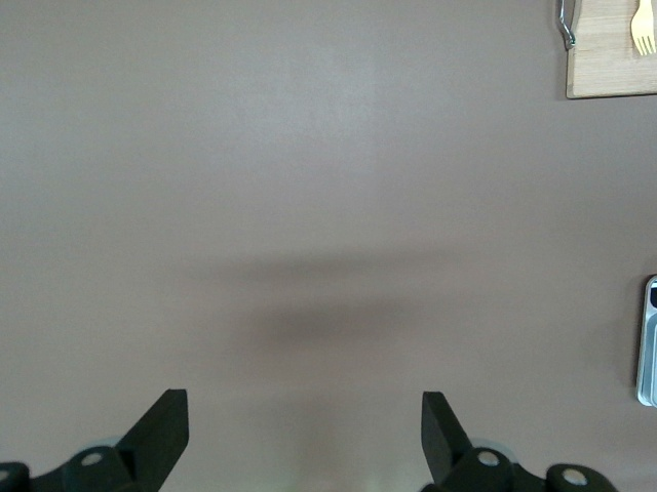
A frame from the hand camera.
closest to cam between the spot at pixel (617, 431) and the spot at pixel (237, 45)? Tell me briefly.
The spot at pixel (237, 45) is in front.

Hey, which is nearer the camera, the cutting board near (614, 57) or the spot at pixel (600, 406)? Tell me briefly.
Closer: the cutting board near (614, 57)

Guess how far the spot at pixel (244, 234) is from the lens. Tell me briefly.
Maybe 555 mm.

depth from camera for the spot at pixel (324, 192)
Tell me briefly.
Looks like 543 mm.

Estimate the distance between the camera and the spot at pixel (600, 272). Tell me briefly.
567 mm or so.

